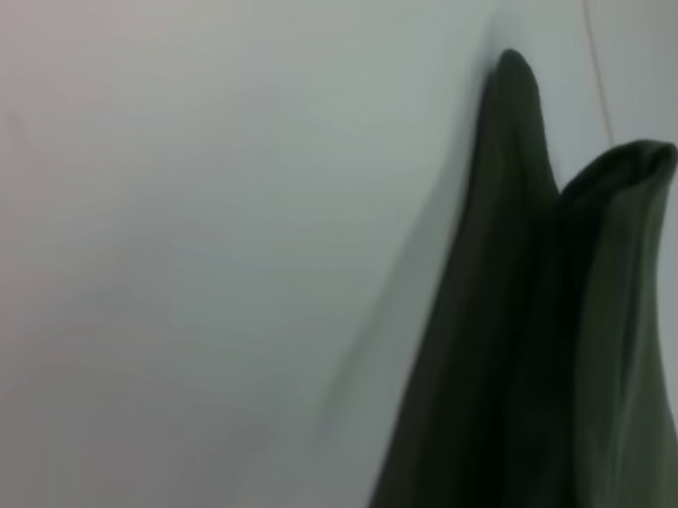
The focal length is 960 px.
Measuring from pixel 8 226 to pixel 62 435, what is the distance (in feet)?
0.085

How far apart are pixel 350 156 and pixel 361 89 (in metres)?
0.015

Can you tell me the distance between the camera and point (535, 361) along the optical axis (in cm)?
23.3

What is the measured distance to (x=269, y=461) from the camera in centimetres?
15.5

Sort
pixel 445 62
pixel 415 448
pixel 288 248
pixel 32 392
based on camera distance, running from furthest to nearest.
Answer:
1. pixel 445 62
2. pixel 415 448
3. pixel 288 248
4. pixel 32 392

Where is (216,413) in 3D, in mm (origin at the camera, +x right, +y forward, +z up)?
(-18, 143, -24)

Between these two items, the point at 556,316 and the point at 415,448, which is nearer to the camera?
the point at 415,448

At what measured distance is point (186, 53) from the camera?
14.2cm

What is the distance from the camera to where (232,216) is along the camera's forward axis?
150mm

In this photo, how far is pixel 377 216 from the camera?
0.640 feet

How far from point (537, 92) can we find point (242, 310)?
14.9 centimetres

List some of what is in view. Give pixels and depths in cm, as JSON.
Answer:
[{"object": "shirt", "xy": [547, 450], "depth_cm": 21.0}]

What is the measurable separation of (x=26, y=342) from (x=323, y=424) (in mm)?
70

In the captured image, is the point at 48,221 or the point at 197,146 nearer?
the point at 48,221

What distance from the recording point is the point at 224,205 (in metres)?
0.148

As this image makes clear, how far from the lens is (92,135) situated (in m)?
0.124

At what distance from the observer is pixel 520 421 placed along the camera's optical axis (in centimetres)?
21.9

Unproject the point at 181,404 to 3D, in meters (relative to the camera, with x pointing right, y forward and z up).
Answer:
(-0.022, 0.136, -0.021)
